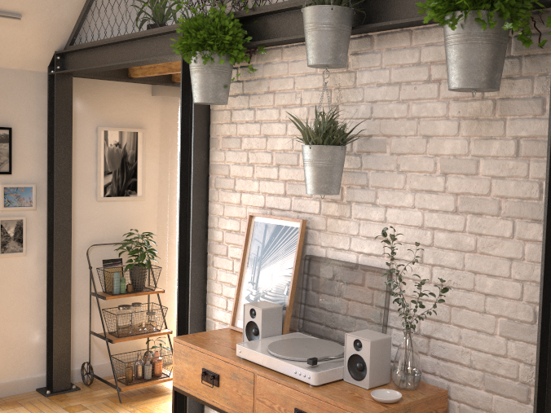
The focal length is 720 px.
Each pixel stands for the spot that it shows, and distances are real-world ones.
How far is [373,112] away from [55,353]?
3489mm

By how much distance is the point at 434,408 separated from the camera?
2654mm

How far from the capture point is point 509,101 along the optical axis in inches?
98.3

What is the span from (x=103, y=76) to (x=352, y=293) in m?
3.25

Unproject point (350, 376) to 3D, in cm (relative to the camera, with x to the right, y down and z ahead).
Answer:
(29, 65, 276)

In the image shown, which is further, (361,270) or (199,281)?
(199,281)

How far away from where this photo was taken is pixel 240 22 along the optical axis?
3.59 m

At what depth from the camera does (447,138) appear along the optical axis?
2.71 m

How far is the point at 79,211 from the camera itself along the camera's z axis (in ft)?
18.5

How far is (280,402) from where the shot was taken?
9.19 ft

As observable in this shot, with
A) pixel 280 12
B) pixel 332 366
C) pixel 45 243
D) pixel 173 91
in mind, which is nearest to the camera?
pixel 332 366

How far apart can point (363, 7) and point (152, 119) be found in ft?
10.8

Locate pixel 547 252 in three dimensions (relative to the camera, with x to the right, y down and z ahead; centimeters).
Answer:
(89, 15, 231)

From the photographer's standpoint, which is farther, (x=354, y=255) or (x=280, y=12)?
(x=280, y=12)

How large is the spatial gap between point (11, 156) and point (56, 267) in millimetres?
858

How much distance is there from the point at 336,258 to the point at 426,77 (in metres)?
0.90

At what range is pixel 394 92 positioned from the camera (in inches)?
114

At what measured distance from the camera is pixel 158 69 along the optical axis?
5.32m

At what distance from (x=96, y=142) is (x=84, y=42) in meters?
0.79

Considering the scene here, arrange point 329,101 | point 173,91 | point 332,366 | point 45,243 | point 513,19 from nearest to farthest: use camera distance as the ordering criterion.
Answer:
point 513,19 < point 332,366 < point 329,101 < point 45,243 < point 173,91

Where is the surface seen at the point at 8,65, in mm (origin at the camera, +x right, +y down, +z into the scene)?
(-1881, -996, 5198)

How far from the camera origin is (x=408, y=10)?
9.14ft

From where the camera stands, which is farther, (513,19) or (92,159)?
(92,159)
